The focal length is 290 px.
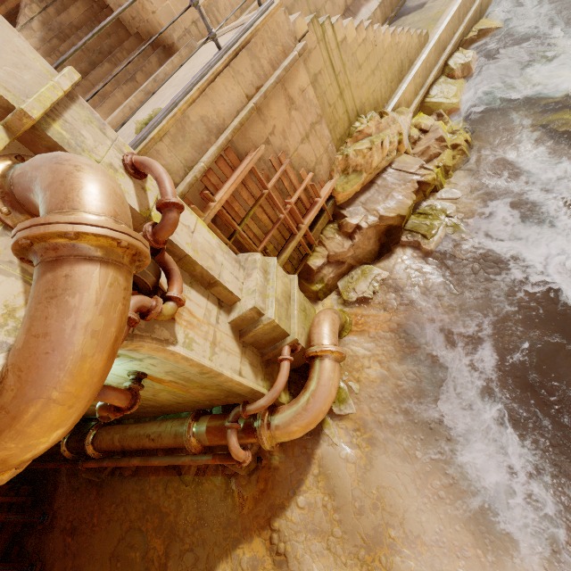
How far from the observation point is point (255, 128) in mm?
4789

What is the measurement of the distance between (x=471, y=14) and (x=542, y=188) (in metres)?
7.38

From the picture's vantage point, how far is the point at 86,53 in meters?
5.70

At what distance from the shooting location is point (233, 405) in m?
5.41

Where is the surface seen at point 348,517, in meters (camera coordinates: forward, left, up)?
(4.46, -0.98, -3.62)

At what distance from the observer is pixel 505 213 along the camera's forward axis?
6375mm

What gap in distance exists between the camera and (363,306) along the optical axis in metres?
6.20

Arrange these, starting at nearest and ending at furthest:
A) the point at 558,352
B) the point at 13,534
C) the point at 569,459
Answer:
the point at 569,459 → the point at 558,352 → the point at 13,534

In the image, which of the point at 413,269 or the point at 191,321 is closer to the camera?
the point at 191,321

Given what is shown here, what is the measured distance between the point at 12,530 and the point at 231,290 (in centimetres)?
944

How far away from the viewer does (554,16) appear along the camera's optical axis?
10.1m

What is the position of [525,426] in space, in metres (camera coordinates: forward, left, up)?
(4.57, -3.83, -2.25)

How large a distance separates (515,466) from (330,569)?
3161 mm

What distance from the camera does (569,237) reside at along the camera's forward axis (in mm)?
5684

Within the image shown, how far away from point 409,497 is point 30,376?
5077mm

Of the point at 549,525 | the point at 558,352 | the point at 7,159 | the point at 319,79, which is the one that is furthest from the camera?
the point at 319,79

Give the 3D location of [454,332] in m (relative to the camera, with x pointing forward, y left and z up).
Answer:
(5.39, -3.19, -0.89)

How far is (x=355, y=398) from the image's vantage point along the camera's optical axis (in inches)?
210

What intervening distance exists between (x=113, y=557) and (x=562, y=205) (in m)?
11.7

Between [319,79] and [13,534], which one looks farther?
[13,534]

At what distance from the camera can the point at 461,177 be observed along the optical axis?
7164 mm

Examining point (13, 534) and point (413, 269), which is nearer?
point (413, 269)

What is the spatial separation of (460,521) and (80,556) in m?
7.59
